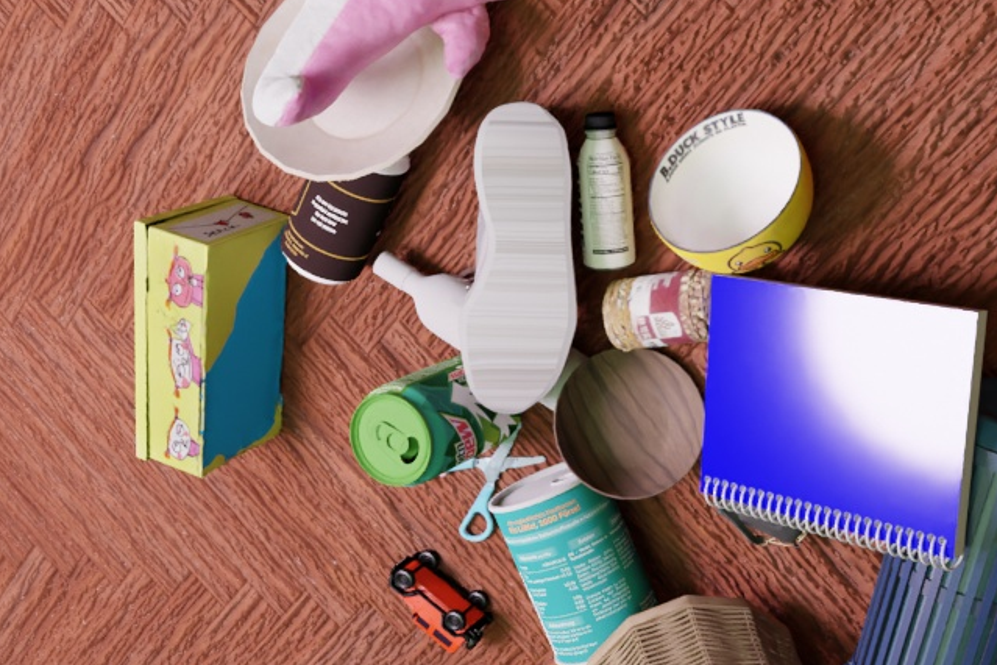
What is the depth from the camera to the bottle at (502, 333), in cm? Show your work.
Opposite edges: (373, 273), (570, 273)
Real span across the line of sight ≈ 16.0 cm
Span in pixels = 570 - 373 = 197 px
Focal length ≈ 1430 px
Depth = focal length × real span / span in pixels = 1430 × 16.0 / 197 = 116.1 cm
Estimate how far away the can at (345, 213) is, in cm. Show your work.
Opposite edges: (405, 156), (345, 283)
Real span across the line of sight ≈ 11.4 cm
Span in pixels = √((405 - 345)² + (283 - 156)²) = 140 px
Depth = focal length × real span / span in pixels = 1430 × 11.4 / 140 = 116.4 cm
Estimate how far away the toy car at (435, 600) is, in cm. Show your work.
Opposite edges: (395, 565), (482, 637)
Real span across the line of sight ≈ 10.2 cm
Span in pixels = √((482 - 395)² + (637 - 565)²) = 113 px
Depth = focal length × real span / span in pixels = 1430 × 10.2 / 113 = 129.1 cm
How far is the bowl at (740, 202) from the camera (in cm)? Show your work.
Opposite edges: (648, 194), (813, 194)
Real span across the line of sight ≈ 11.8 cm
Span in pixels = 813 - 648 = 165 px
Depth = focal length × real span / span in pixels = 1430 × 11.8 / 165 = 102.3 cm
